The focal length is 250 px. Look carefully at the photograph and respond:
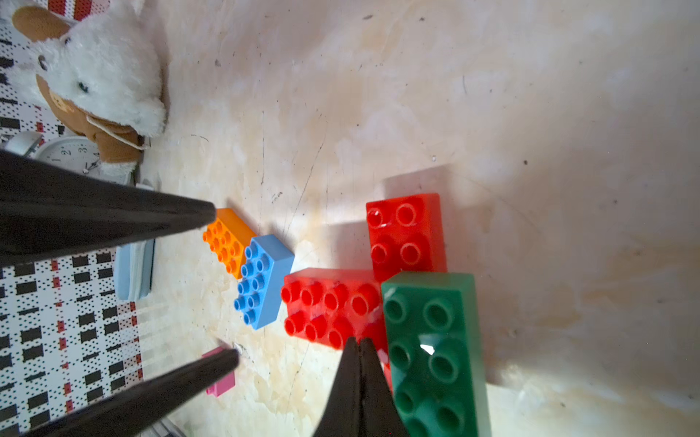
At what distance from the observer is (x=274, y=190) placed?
203mm

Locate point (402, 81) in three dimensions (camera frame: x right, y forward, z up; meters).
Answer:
(0.027, 0.133, 0.067)

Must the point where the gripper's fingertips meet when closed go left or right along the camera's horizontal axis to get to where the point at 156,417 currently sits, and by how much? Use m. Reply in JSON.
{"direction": "left", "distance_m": 0.058}

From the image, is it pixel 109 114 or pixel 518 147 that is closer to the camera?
pixel 518 147

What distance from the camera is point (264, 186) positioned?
0.691 feet

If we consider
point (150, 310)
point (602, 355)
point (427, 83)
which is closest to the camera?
point (602, 355)

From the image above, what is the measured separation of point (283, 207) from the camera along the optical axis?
197 millimetres

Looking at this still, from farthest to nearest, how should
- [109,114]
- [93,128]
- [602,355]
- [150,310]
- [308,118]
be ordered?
[150,310] > [93,128] > [109,114] > [308,118] > [602,355]

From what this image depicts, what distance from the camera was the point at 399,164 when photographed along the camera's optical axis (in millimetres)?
136

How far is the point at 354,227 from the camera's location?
0.156 meters

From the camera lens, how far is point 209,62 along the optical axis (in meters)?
0.260

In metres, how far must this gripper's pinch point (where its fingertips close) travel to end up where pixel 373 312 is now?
0.021

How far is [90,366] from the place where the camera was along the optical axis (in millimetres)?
506

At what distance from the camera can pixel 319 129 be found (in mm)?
170

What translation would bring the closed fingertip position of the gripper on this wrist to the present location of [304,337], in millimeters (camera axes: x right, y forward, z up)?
(-27, 44, -14)

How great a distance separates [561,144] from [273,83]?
191 mm

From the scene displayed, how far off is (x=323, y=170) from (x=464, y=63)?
0.323 feet

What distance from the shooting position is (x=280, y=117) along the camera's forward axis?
0.194m

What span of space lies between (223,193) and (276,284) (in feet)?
0.398

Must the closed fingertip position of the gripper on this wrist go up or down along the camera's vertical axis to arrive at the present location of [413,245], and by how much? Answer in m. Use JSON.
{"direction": "up", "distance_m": 0.038}

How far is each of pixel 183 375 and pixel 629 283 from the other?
0.153m

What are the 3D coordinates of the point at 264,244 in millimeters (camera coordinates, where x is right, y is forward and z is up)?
(-69, 192, -21)

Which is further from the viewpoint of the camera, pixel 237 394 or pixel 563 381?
pixel 237 394

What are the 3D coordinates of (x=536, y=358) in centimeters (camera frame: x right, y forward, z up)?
(7.8, 10.3, -5.6)

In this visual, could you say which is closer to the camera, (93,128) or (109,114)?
(109,114)

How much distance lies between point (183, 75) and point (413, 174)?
1.057 ft

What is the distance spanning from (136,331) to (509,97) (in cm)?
79.0
